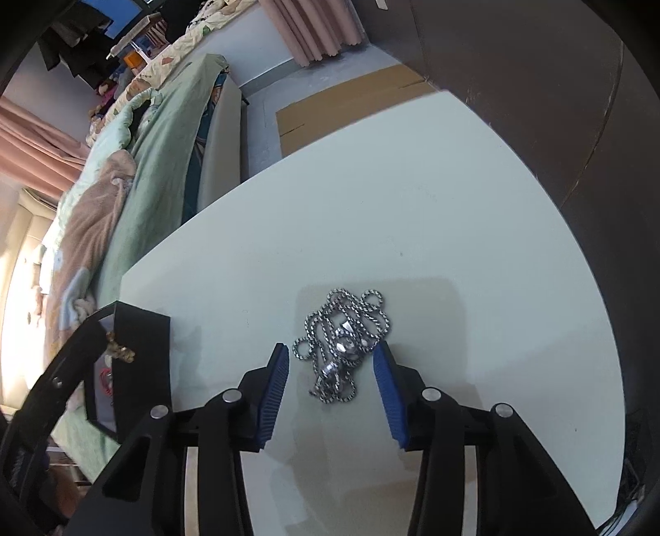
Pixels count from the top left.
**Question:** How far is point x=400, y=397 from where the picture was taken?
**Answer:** Around 0.077 m.

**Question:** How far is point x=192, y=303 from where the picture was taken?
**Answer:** Around 0.191 m.

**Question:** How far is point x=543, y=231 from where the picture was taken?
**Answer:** Around 0.103 m.

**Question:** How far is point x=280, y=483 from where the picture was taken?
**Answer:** Around 0.121 m.

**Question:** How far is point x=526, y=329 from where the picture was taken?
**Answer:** Around 0.097 m.

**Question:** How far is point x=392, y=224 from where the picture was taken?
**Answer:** Around 0.143 m.

